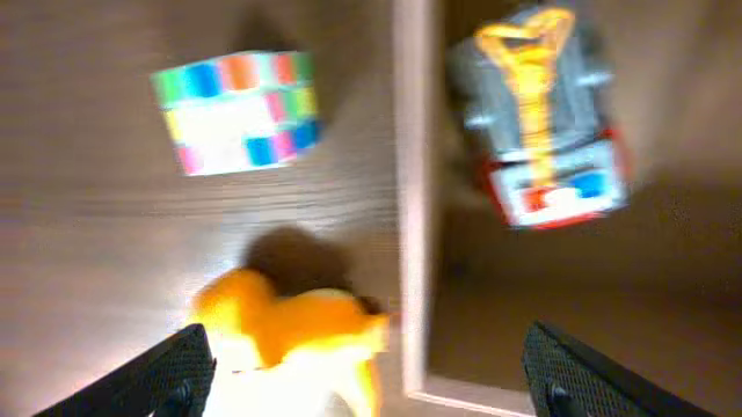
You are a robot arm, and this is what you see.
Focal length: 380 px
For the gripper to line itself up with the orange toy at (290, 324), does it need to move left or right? Left.
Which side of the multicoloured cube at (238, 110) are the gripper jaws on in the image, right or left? Right.
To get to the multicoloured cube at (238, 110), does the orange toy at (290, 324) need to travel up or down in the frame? Up.
